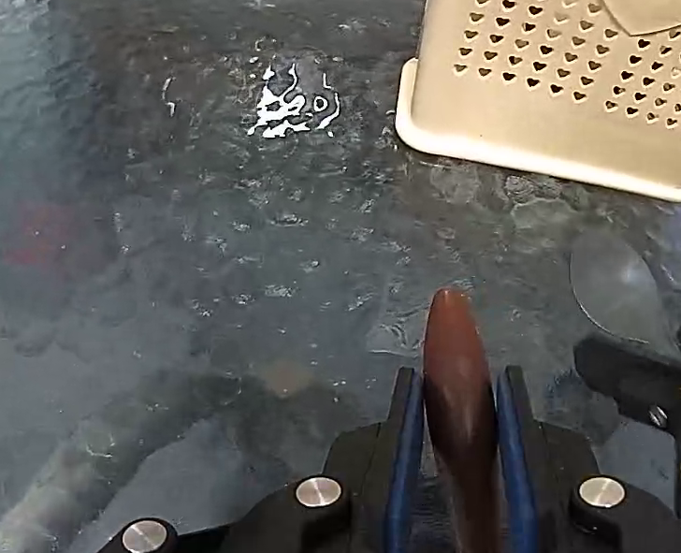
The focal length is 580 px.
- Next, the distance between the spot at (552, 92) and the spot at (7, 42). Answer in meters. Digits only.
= 0.261
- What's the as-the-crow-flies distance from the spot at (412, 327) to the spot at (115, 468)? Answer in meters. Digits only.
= 0.096
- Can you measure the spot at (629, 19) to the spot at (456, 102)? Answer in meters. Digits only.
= 0.068
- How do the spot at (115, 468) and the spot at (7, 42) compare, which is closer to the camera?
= spot at (115, 468)
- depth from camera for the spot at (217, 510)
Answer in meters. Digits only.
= 0.137
